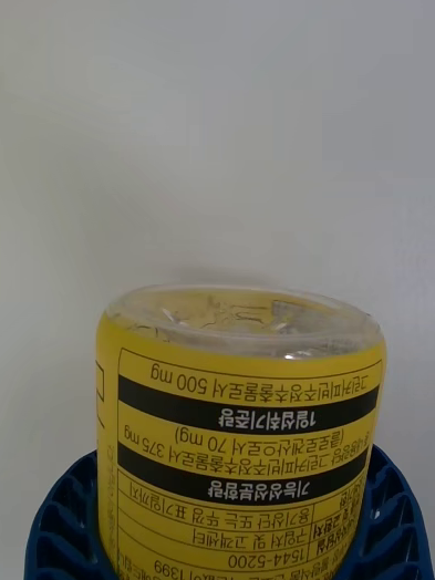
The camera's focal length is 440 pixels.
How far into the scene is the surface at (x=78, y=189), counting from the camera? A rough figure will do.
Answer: roughly 19 cm
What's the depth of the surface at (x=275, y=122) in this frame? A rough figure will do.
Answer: roughly 17 cm
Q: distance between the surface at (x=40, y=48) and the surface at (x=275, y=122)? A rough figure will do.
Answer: roughly 10 cm
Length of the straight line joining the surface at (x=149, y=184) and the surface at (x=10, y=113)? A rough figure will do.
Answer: roughly 7 cm
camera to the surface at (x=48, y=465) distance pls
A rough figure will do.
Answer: roughly 19 cm
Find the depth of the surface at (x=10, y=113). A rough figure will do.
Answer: roughly 19 cm
